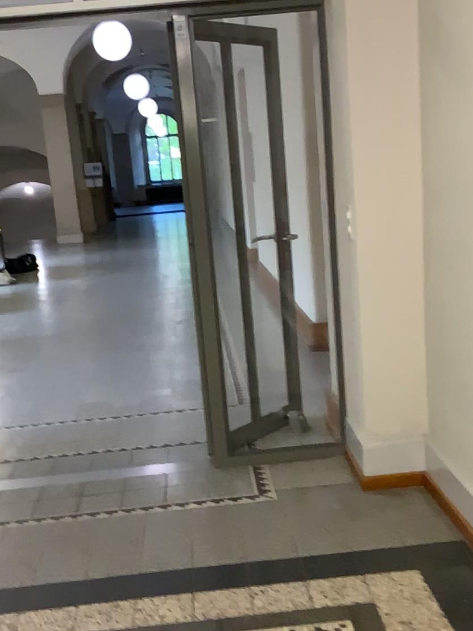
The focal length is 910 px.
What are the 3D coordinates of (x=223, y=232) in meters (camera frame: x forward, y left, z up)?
(4.33, 0.06, 0.39)

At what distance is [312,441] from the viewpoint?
15.0ft

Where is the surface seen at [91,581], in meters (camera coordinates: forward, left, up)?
(3.26, 0.53, -0.97)

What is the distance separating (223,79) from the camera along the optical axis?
4165mm

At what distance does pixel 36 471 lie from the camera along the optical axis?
4525 millimetres

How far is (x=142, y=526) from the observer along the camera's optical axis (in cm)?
376

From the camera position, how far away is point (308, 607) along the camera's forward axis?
2.95m

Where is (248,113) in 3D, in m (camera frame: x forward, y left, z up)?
(4.23, -0.06, 0.93)

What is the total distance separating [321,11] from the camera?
4152mm

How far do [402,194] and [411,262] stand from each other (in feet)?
0.95

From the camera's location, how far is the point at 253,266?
438 centimetres

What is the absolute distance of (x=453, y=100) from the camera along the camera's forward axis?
3262 millimetres

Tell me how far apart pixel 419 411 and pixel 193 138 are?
63.2 inches

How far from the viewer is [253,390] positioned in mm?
4821
